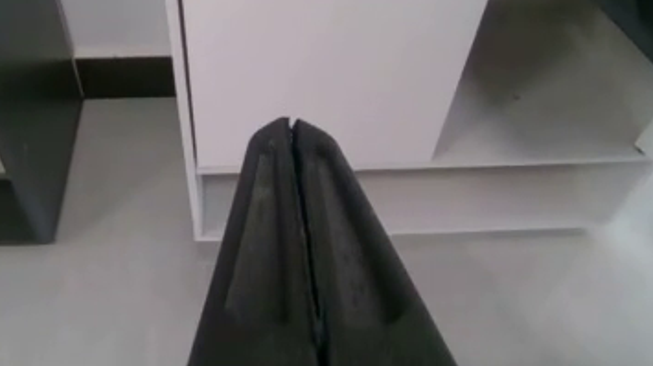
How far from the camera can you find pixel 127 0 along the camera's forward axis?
0.78m

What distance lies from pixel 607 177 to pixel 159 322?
561 mm

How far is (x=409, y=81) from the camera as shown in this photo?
1.877ft

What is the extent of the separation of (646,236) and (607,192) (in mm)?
101

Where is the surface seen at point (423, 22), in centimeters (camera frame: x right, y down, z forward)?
(8.1, -13.6, 52.1)

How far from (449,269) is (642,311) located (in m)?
0.22

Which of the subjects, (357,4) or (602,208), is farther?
(602,208)

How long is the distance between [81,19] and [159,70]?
13.5cm

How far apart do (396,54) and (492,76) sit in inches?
9.91

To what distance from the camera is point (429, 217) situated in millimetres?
779

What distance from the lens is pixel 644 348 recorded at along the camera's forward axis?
73.2cm

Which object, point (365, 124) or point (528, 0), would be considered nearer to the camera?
point (365, 124)

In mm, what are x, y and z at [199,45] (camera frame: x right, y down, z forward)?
(-111, -120, 511)

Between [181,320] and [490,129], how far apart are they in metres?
0.41

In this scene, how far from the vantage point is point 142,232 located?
758mm

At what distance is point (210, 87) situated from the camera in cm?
55.0

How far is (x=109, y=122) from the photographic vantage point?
0.88 m

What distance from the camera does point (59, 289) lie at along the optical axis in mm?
695

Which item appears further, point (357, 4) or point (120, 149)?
point (120, 149)

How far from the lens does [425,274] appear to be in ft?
2.50

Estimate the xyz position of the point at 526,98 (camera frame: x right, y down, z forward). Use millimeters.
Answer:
(230, -99, 735)
